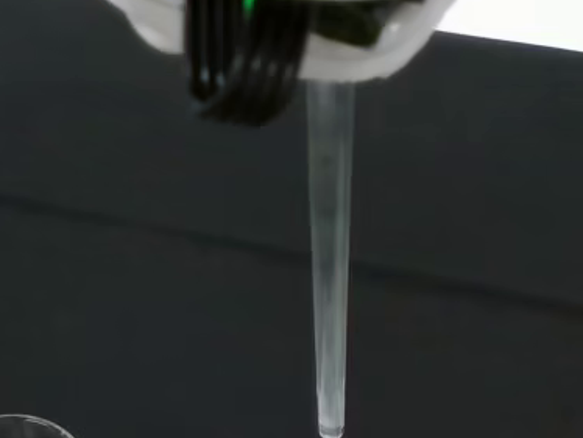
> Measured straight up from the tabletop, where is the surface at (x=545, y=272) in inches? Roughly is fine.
0 inches
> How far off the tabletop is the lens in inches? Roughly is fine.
15 inches
